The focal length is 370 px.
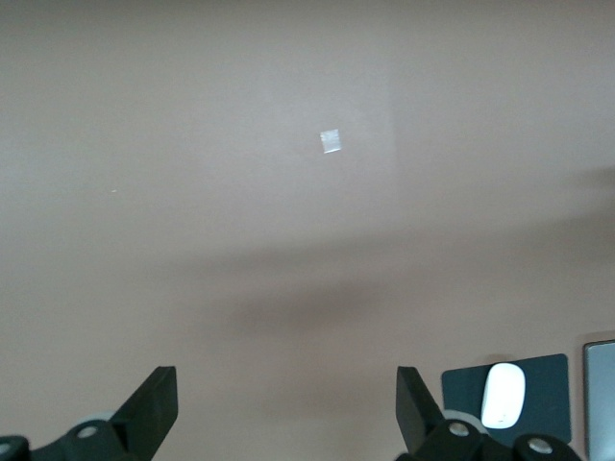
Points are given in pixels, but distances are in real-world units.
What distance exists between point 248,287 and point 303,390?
191 millimetres

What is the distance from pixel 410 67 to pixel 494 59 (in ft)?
0.40

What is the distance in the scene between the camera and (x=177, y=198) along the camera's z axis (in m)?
0.55

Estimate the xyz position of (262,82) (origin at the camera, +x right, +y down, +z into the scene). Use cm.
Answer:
(-6.8, -21.7, 52.7)

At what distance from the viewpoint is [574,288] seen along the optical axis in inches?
22.97

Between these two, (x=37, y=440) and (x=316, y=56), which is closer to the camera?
(x=316, y=56)

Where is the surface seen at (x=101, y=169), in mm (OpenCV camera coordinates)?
(-305, -95, 540)

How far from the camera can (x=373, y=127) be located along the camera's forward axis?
540 millimetres

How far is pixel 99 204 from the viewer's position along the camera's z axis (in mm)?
547

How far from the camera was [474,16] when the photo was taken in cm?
51.9

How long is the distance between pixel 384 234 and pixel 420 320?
0.15 m

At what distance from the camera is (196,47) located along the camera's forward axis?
20.37 inches

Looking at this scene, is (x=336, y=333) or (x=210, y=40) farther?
(x=336, y=333)

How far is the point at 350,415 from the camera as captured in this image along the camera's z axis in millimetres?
607

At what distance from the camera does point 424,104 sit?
1.760ft

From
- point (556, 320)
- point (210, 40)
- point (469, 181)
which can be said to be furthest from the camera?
point (556, 320)

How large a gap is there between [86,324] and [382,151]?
0.52m
